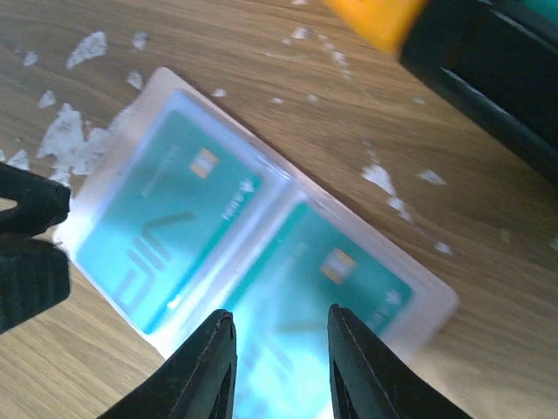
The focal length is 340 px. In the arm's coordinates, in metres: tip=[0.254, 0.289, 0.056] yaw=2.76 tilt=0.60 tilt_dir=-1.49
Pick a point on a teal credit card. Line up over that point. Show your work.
Teal credit card: at (187, 188)
Going straight down, the gripper lands at: (309, 303)
Error right in the picture ≈ -0.053 m
Error up in the picture ≈ 0.047 m
Picture right, in the arm's axes = (cos(yaw), sin(yaw)) = (cos(2.76), sin(2.76)) = (-0.928, 0.372)
Picture up, in the arm's axes = (-sin(yaw), cos(yaw)) = (-0.372, -0.928)
Move = error right × picture right + error up × picture up = -0.053 × (-0.928, 0.372) + 0.047 × (-0.372, -0.928) = (0.032, -0.063) m
Goal = tip + move = (0.254, 0.289) + (0.032, -0.063) = (0.286, 0.226) m
Distance to move = √(0.032² + (-0.063)²) = 0.071 m
Already lined up (within 0.02 m)? 0.071 ≥ 0.02, so no
